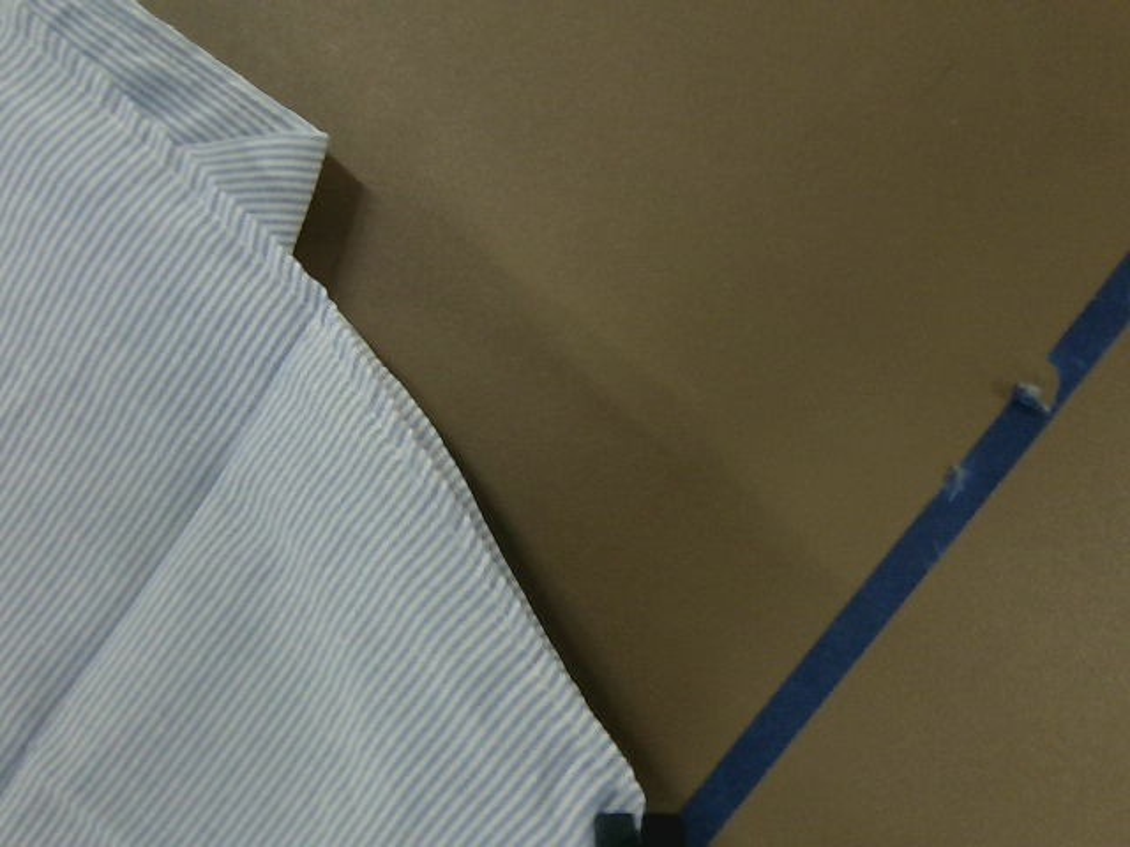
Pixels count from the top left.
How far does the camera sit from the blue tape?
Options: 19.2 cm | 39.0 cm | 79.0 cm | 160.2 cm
19.2 cm
